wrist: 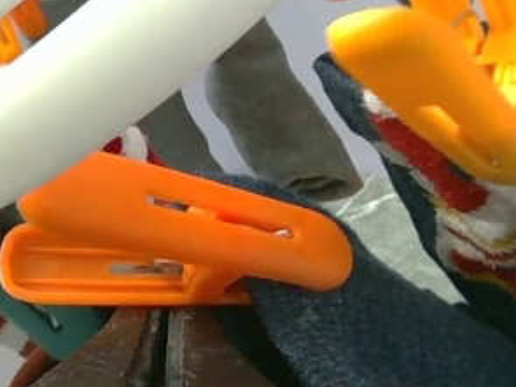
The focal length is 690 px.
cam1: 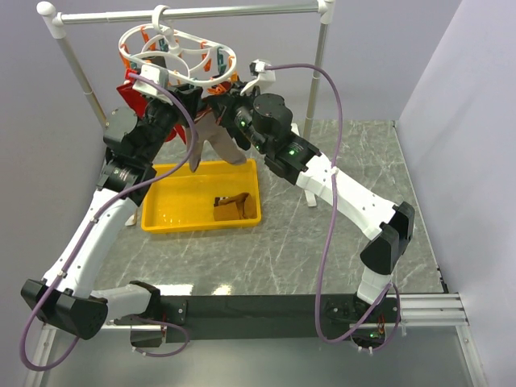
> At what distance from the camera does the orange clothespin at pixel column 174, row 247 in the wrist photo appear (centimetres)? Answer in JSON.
{"result_cm": 10.3}
